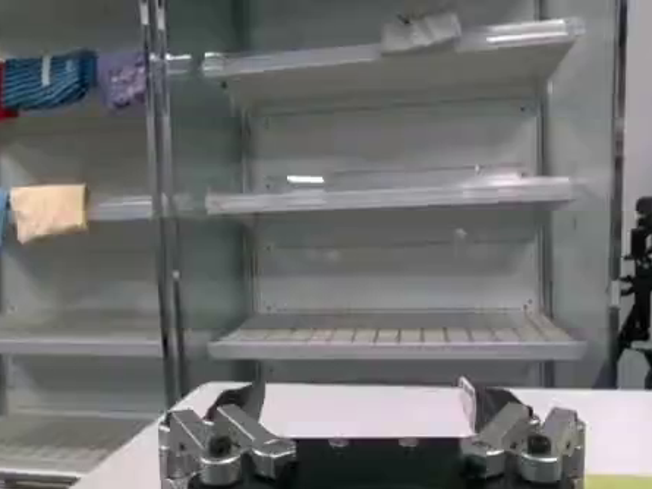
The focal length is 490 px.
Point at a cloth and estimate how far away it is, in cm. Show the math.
Position in the image: (49, 207)
Opposite edges: (47, 187), (50, 235)
Span in the image = √((50 − 47)² + (235 − 187)²) = 48 px
Actual span ≈ 12.8 cm
Depth = focal length × actual span ÷ span in the image = 490 × 12.8 ÷ 48 = 130.7 cm
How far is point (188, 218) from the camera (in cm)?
116.5
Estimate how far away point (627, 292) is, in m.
1.321
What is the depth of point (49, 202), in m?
1.252
